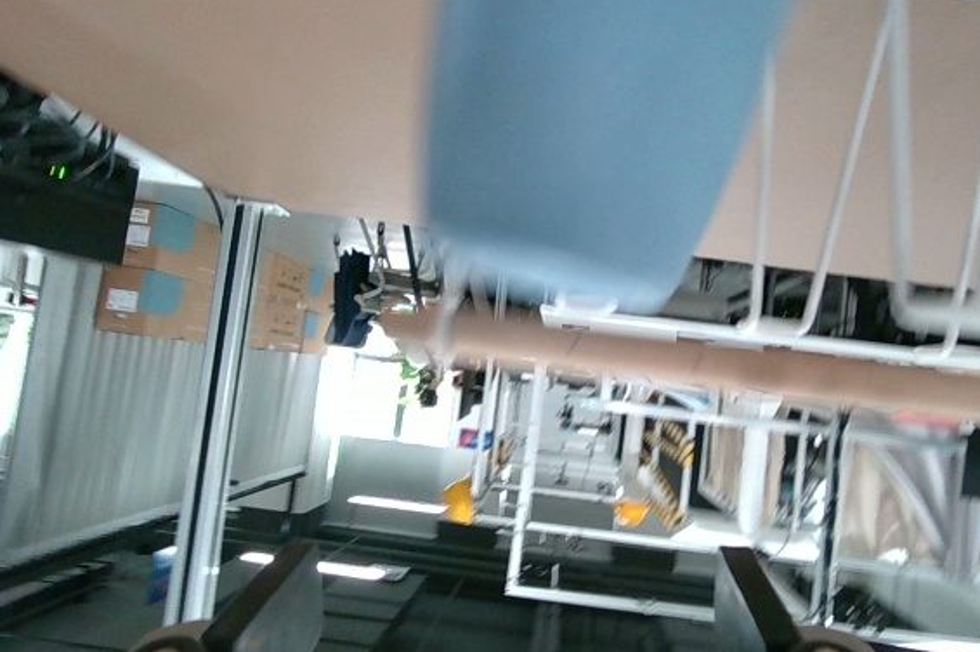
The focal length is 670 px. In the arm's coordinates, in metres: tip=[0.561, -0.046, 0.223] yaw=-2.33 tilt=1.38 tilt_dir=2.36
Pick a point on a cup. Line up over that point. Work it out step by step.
Cup: pixel (599, 91)
Spot straight below the gripper: (548, 351)
Offset right in the picture ≈ 0.005 m
Offset up in the picture ≈ 0.047 m
Picture right, in the arm's axes = (cos(yaw), sin(yaw)) = (cos(-2.33), sin(-2.33)) = (-0.688, -0.725)
Picture up, in the arm's axes = (-sin(yaw), cos(yaw)) = (0.725, -0.688)
Move = offset right × picture right + offset up × picture up = 0.005 × (-0.688, -0.725) + 0.047 × (0.725, -0.688) = (0.031, -0.036) m
New position = tip + move = (0.561, -0.046) + (0.031, -0.036) = (0.592, -0.082) m
Distance to move = √(0.031² + (-0.036)²) = 0.048 m
Lined up to begin with (within 0.02 m)? 0.048 ≥ 0.02, so no
